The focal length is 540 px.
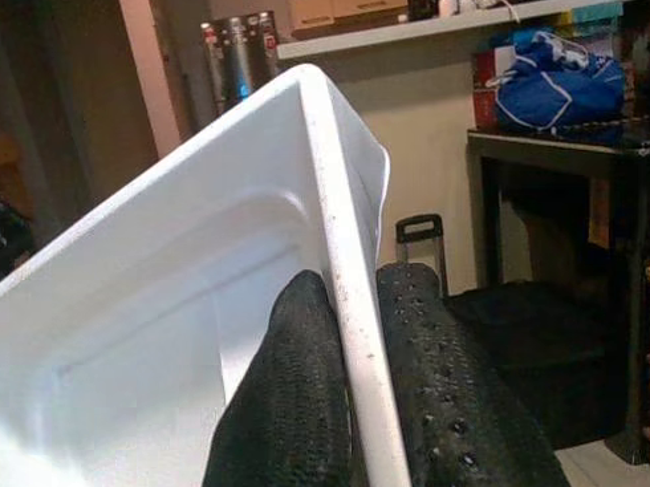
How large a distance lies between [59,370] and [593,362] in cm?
115.7

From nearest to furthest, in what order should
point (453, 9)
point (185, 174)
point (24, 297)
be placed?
1. point (185, 174)
2. point (24, 297)
3. point (453, 9)

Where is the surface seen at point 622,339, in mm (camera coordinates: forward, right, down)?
(1061, 586, 189)

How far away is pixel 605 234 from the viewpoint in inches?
43.28

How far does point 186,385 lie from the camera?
6.24 inches

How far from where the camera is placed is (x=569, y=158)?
1.11 meters

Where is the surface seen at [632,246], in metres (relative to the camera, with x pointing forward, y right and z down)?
(0.991, 0.562, 0.005)

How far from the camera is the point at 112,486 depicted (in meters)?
0.17

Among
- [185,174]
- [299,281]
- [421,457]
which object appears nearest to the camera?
[421,457]

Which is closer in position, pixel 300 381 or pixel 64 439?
pixel 300 381

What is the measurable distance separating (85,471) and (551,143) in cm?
117.3

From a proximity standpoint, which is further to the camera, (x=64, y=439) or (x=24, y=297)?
(x=64, y=439)

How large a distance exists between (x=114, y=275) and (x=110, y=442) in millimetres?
65

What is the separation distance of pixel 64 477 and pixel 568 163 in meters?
1.13

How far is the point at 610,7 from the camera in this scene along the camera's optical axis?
1.36 m

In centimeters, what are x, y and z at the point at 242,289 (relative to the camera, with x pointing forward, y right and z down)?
(14.5, -2.3, 1.3)

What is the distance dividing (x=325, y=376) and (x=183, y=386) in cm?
10.4

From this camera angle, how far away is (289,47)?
4.301ft

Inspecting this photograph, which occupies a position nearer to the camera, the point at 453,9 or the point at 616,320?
the point at 616,320

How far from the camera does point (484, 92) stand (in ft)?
4.89

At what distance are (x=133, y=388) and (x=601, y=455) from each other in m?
1.25

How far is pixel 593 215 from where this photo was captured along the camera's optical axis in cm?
113.9

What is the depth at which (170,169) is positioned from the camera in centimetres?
11.4
